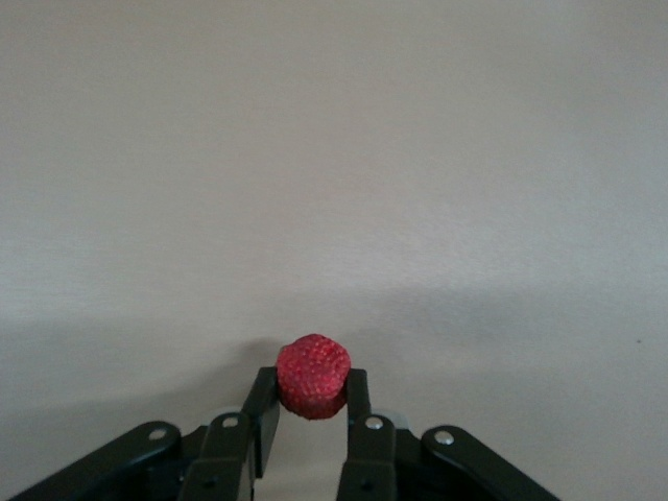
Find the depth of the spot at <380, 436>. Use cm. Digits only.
11.1
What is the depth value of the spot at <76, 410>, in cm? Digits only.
17.2
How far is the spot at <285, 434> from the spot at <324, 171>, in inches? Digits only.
5.2
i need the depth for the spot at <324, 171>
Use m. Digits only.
0.214
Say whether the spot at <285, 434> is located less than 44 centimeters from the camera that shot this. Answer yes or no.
Yes
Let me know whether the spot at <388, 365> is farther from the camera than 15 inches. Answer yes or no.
No
